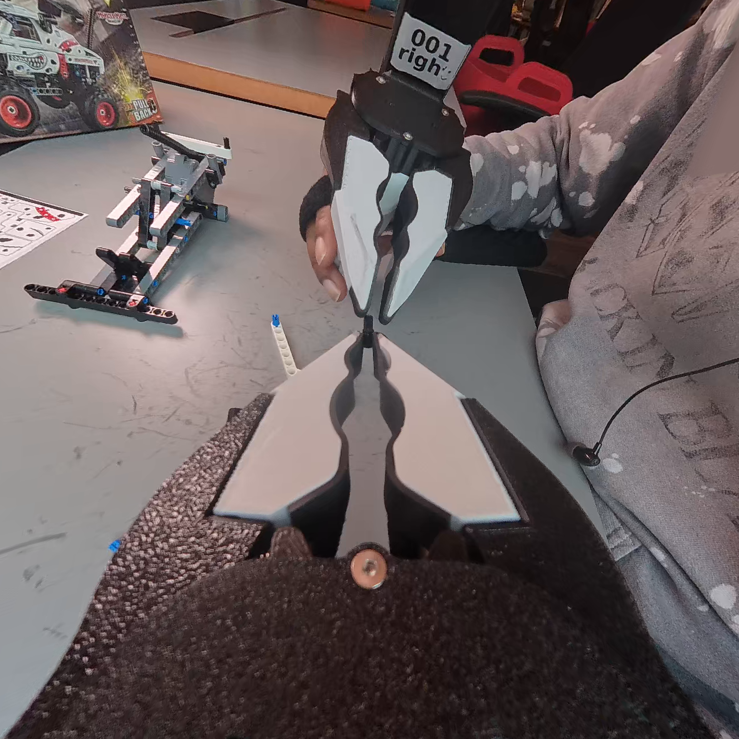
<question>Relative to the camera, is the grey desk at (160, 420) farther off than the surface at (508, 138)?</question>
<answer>No.</answer>
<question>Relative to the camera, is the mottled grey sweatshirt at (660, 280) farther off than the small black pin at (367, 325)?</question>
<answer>Yes.</answer>
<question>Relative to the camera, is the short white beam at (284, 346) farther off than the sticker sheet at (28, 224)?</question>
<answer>No.</answer>
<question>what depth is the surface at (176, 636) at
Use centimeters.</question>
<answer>4.4 centimeters.</answer>
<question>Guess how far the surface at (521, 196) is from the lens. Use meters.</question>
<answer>0.331 meters.</answer>
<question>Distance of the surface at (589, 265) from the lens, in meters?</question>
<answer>0.271 meters.</answer>
